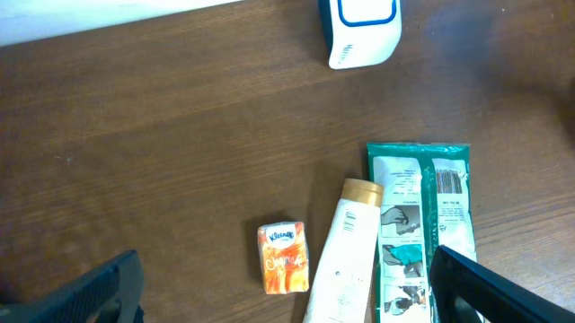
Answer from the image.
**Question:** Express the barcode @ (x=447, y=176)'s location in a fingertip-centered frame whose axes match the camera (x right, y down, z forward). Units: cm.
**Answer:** (20.8, -1.5, 28.2)

